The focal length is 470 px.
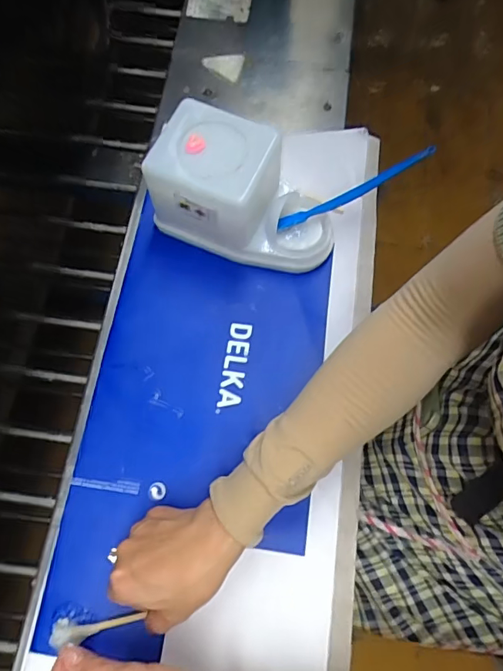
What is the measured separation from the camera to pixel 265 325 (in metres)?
0.495

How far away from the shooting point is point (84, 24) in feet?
1.963

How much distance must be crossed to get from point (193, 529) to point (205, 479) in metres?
0.087

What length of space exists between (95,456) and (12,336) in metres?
0.472

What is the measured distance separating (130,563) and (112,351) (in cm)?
21.1

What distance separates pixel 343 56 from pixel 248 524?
61.6 centimetres

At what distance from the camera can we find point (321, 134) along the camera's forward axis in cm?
53.6

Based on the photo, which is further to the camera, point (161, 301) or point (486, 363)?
point (161, 301)

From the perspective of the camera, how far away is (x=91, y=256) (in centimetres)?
87.3

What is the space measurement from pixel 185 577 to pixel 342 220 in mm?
386

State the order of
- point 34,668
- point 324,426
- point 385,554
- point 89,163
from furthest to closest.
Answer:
point 89,163 → point 385,554 → point 34,668 → point 324,426

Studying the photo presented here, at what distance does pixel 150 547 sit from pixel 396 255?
137.8 centimetres

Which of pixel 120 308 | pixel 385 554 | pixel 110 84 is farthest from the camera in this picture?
pixel 110 84

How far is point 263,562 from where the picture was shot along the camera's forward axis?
41.6 centimetres

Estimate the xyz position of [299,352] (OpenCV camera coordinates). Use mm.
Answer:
(49, 18, 480)

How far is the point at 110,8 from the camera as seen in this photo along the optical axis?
72.9 cm

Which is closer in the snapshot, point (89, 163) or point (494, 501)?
point (494, 501)

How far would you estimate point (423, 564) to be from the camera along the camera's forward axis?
1.434 ft

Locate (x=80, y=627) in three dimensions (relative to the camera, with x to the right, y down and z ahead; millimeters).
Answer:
(-143, 245, 395)

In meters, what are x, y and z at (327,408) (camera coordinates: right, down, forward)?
(0.056, 0.053, 0.344)

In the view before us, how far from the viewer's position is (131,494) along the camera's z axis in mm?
435

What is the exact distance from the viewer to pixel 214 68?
0.612 meters
